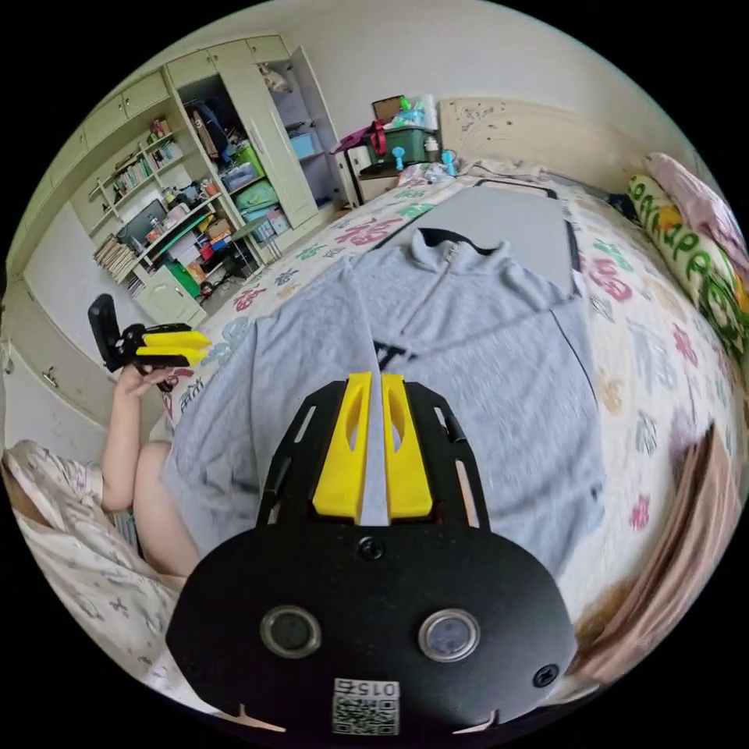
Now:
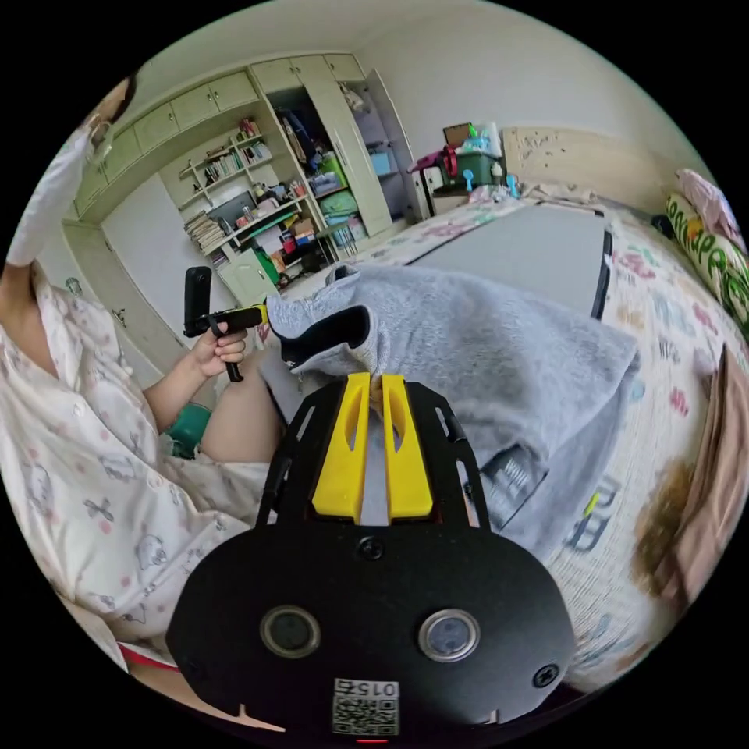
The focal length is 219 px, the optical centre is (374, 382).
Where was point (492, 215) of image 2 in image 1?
[426, 204]
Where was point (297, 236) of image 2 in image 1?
[213, 241]
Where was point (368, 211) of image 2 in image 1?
[290, 201]
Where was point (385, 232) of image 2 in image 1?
[311, 220]
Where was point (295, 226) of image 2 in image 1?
[209, 230]
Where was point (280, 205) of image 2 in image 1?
[191, 209]
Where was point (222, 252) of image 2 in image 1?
[135, 276]
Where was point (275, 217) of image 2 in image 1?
[187, 223]
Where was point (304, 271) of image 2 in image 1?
[227, 276]
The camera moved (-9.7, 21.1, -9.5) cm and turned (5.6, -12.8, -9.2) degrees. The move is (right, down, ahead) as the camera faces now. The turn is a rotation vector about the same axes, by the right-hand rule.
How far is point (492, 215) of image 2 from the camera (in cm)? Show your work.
Same point in image 1: (426, 204)
Lens distortion: too large to triangulate
Depth by eye ≈ 75.3 cm
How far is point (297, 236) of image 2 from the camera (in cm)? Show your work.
Same point in image 1: (213, 241)
Lens distortion: too large to triangulate
Depth by eye ≈ 203.2 cm
